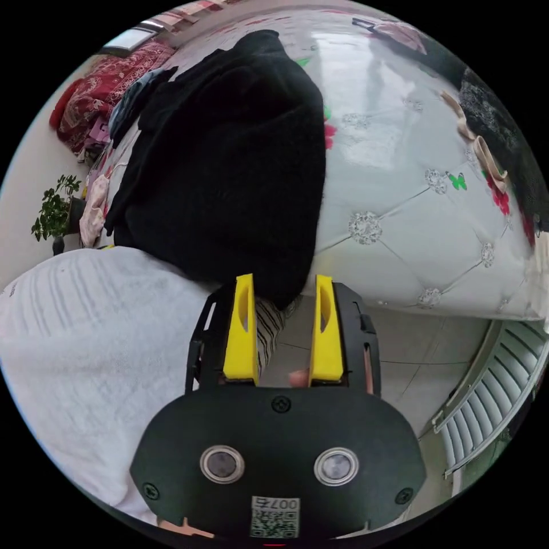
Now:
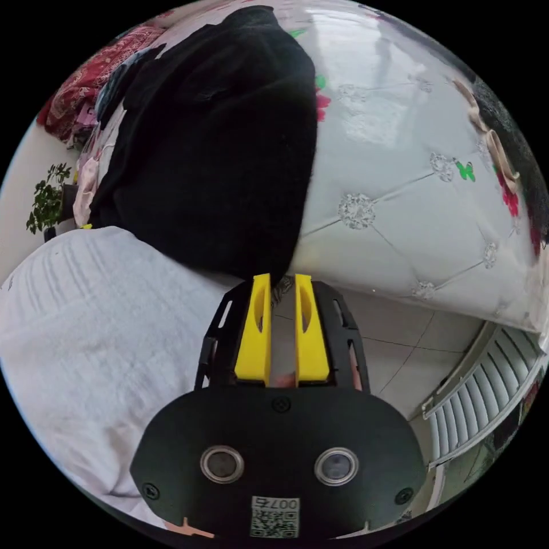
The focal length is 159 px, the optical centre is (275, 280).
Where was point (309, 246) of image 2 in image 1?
[323, 262]
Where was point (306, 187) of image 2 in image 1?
[319, 208]
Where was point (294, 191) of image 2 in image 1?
[309, 211]
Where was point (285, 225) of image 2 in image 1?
[300, 242]
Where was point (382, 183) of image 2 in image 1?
[386, 202]
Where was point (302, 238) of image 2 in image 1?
[317, 255]
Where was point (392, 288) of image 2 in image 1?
[401, 298]
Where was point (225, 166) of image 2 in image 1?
[243, 187]
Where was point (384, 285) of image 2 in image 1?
[394, 296]
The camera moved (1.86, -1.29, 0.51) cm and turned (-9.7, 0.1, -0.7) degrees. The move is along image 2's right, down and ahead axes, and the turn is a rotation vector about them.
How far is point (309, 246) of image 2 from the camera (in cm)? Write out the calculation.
In image 1: (323, 262)
Lens distortion: small
Corrected for the turn = (323, 262) rotated by (9.7, -0.1, 0.7) degrees = (325, 235)
Parallax in x = 325 - 309 = 16 px
Pixels from centre = 325 - 275 = 50 px
Depth = (focal length · move right - pixels from centre · move ahead) / parallax = (159 · 1.86 - 50 · 0.51) / 16 = (295.74 - 25.5) / 16 = 270.24 / 16 = 16.9 cm
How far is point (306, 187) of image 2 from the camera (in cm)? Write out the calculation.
In image 1: (319, 208)
Lens distortion: too large to triangulate
Depth ≈ 14.2 cm
